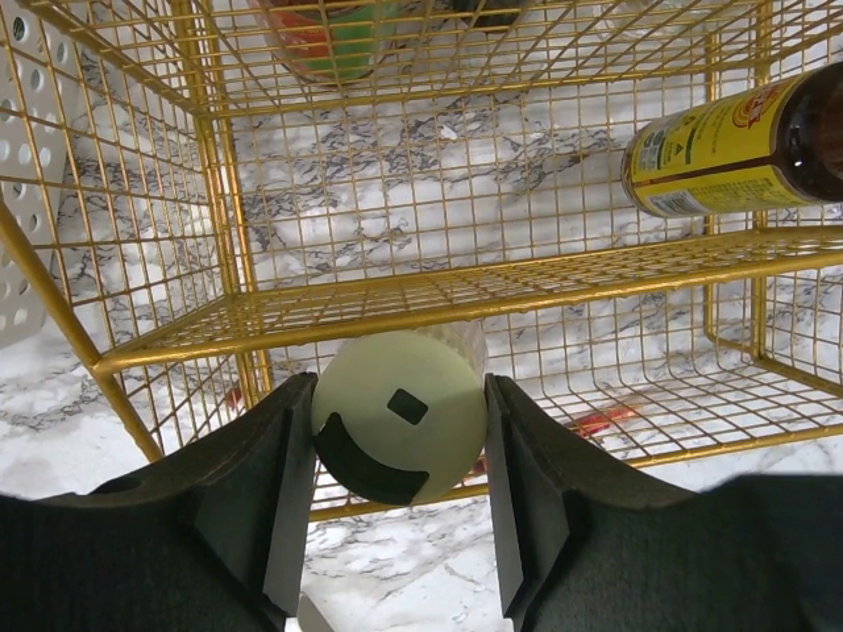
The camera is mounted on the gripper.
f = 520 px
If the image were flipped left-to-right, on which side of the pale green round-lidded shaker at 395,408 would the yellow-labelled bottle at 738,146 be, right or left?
Left
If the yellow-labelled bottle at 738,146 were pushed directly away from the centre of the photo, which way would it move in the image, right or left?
Right
